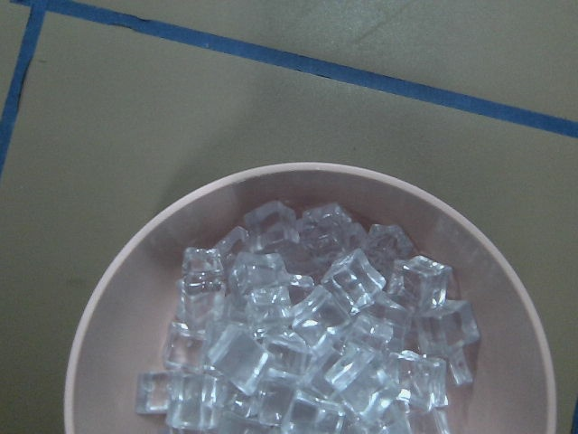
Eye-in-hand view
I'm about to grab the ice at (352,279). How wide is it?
1.0 in
